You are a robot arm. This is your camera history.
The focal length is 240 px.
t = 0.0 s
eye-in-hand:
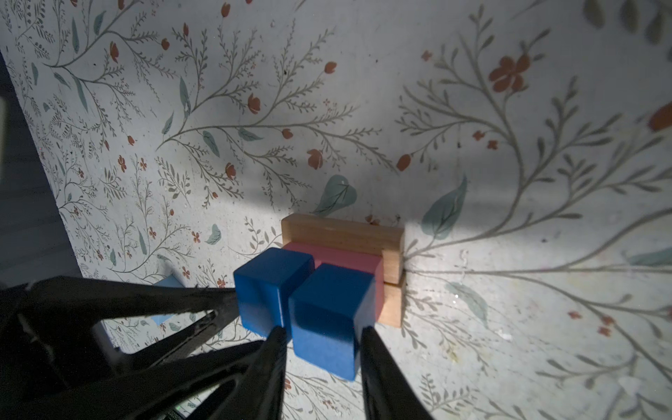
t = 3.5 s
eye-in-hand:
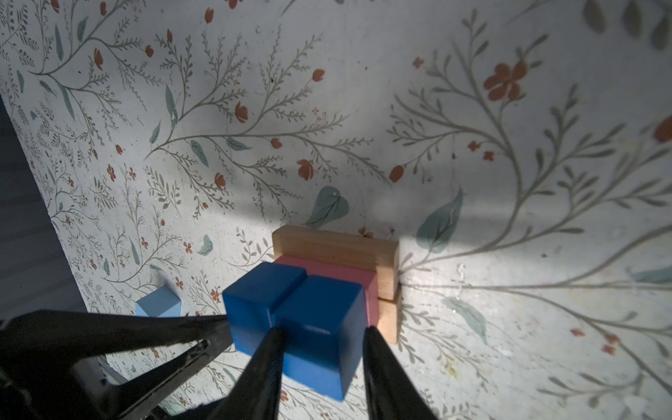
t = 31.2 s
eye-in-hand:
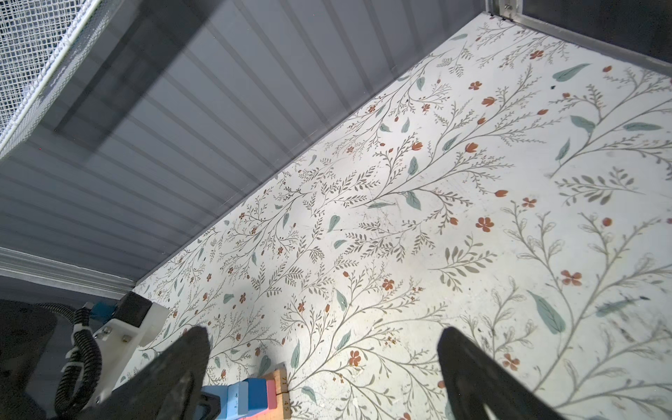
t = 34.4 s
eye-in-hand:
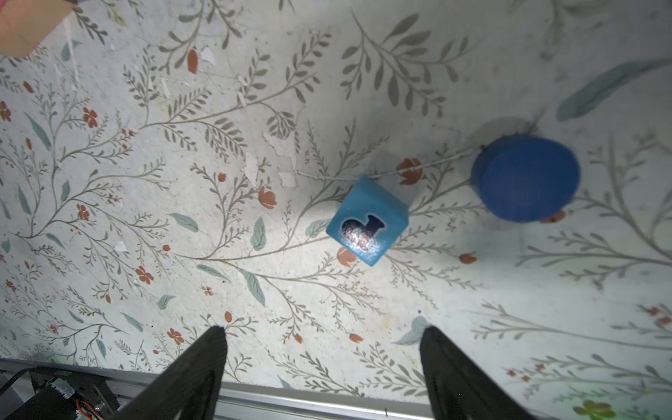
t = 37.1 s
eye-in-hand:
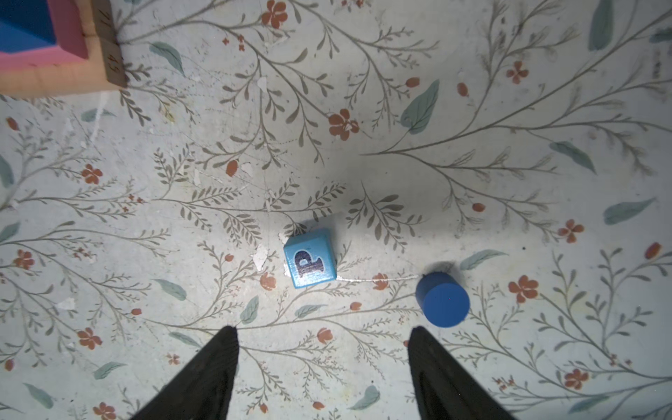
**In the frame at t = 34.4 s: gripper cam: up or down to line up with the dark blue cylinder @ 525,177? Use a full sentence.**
For the jaws to point directly at the dark blue cylinder @ 525,177, the camera frame direction is up.

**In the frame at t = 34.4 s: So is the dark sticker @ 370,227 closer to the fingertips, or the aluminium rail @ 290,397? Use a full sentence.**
Between the aluminium rail @ 290,397 and the dark sticker @ 370,227, the end-of-arm tool is nearest to the dark sticker.

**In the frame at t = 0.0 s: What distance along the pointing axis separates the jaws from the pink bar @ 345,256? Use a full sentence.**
Along the gripper's pointing direction, the pink bar @ 345,256 lies ahead of the fingertips by 3.9 cm.

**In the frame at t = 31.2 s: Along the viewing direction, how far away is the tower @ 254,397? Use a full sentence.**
Relative to the camera, the tower @ 254,397 sits at a depth of 27.5 cm.

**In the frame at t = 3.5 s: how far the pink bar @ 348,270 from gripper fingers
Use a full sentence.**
The Euclidean distance from the gripper fingertips to the pink bar @ 348,270 is 3.6 cm.

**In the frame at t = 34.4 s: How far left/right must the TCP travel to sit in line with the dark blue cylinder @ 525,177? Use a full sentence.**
Measured sideways from the fingers, the position of the dark blue cylinder @ 525,177 is 7.5 cm right.

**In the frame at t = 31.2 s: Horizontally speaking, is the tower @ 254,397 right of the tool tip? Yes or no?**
No

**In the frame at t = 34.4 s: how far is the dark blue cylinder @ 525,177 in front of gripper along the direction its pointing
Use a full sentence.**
In the gripper's forward direction, the gap from the tips to the dark blue cylinder @ 525,177 measures 1.8 cm.

